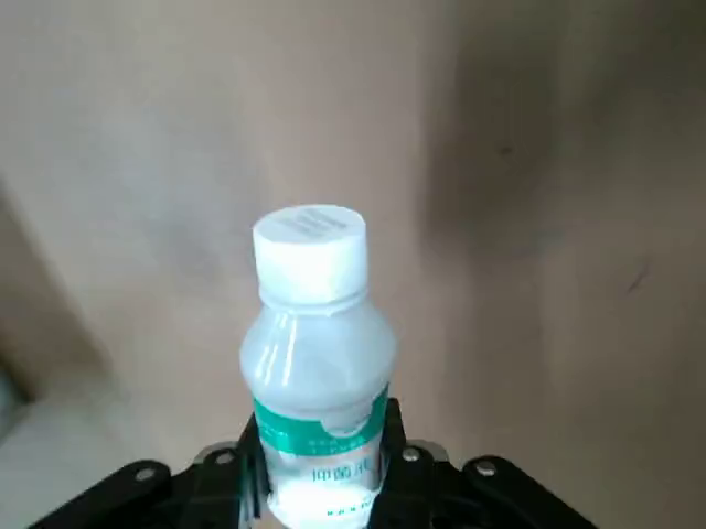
**How far apart, point to point, are the point at 120,487 and the disinfectant at pixel 317,332? Measure in millimetres. A rough figure will do.**
56

**How far apart, point to point, are the point at 419,421 and the point at 520,233? Measure in millimetres. A rough figure will do.**
140

**How far apart, point to point, are the point at 106,230 and the point at 426,470? Measure in millimetres. A rough figure will do.**
203

